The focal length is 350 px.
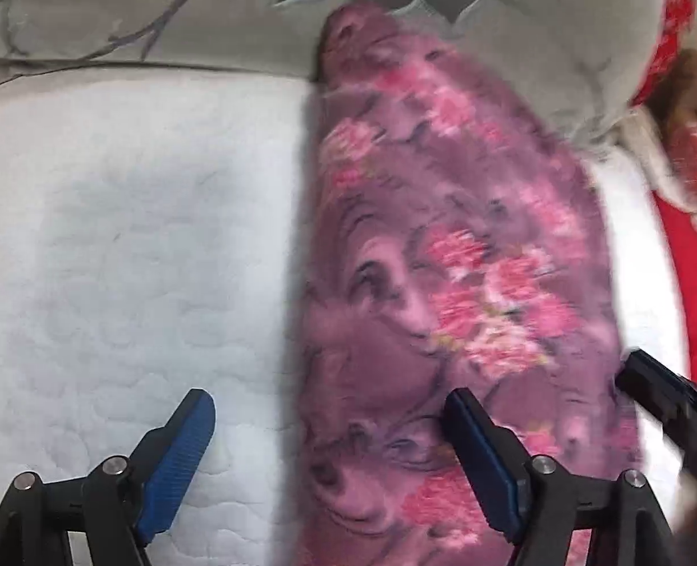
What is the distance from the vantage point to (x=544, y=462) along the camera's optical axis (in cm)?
7.3

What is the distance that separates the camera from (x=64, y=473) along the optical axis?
9.0cm

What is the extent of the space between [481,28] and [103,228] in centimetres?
28.9

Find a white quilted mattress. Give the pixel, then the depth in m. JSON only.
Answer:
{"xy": [89, 268], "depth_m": 0.130}

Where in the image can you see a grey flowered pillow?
[146,11]

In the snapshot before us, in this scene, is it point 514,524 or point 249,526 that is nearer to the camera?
point 514,524

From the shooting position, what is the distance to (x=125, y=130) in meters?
0.163

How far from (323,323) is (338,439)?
0.143 feet

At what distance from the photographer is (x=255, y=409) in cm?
13.4

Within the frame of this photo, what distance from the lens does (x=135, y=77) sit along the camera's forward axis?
0.571ft

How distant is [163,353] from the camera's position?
128mm

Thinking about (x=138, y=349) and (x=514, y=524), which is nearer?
(x=514, y=524)

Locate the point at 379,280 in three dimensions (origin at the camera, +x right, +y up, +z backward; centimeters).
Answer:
(1.2, 0.1, -13.2)

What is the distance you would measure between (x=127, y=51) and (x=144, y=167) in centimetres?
10.7

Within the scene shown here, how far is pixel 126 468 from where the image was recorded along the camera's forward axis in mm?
65

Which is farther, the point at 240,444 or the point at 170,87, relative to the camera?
the point at 170,87

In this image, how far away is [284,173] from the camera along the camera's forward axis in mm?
179

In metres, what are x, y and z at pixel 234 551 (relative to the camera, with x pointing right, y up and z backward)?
(-0.045, -0.109, -0.107)

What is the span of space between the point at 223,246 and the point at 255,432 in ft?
0.276
